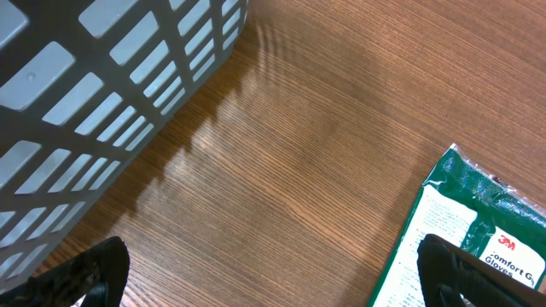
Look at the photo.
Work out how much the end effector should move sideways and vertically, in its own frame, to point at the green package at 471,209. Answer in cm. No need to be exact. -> right: 18 centimetres; down: 9 centimetres
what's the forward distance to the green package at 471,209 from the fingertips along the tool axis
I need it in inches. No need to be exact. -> approx. 5 inches
